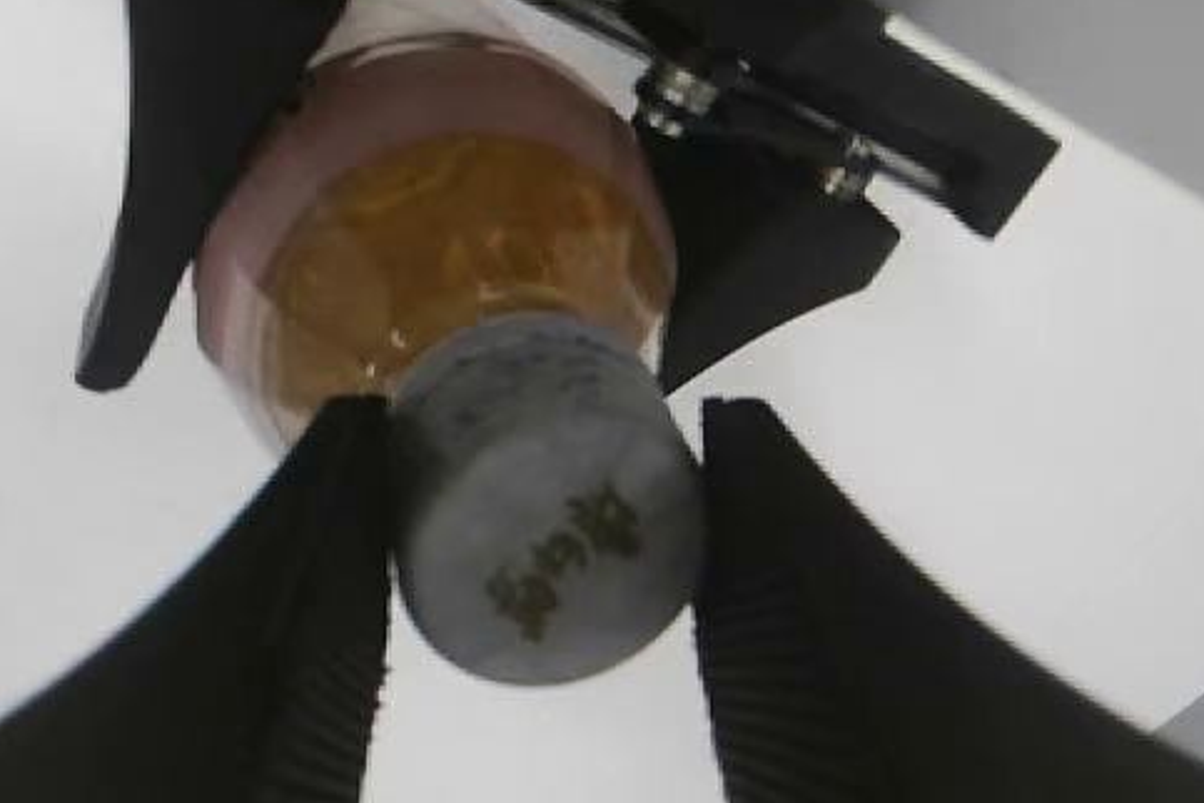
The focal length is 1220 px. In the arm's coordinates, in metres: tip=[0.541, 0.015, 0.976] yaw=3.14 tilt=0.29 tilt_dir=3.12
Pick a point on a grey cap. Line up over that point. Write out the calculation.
Grey cap: at (552, 539)
Going straight down, the gripper lands at: (550, 495)
Gap right in the image ≈ -0.005 m
Gap up in the image ≈ 0.008 m (measured parallel to the ground, though from here the point appears below the landing spot)
Image right, in the arm's axes = (cos(yaw), sin(yaw)) = (cos(3.14), sin(3.14)) = (-1.000, 0.002)
Image up, in the arm's axes = (-sin(yaw), cos(yaw)) = (-0.002, -1.000)
Move = gap right × image right + gap up × image up = -0.005 × (-1.000, 0.002) + 0.008 × (-0.002, -1.000) = (0.005, -0.008) m
Target = tip + move = (0.541, 0.015) + (0.005, -0.008) = (0.546, 0.007) m
Distance to move = √(0.005² + (-0.008)²) = 0.009 m
Lined up already (within 0.02 m)? 0.009 < 0.02, so yes
